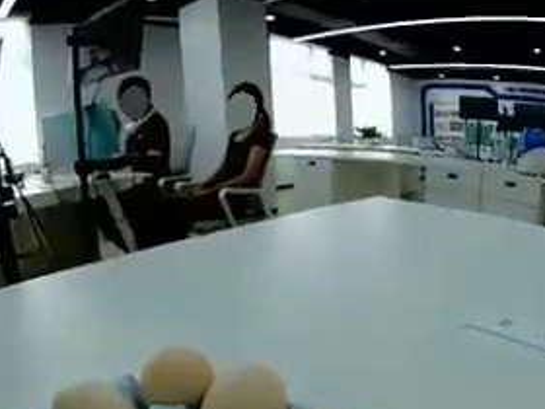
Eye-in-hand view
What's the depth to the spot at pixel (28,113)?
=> Somewhere near 12.9 ft.
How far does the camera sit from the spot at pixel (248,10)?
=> About 14.7 ft.
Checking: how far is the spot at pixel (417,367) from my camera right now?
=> Roughly 0.9 ft from the viewpoint.
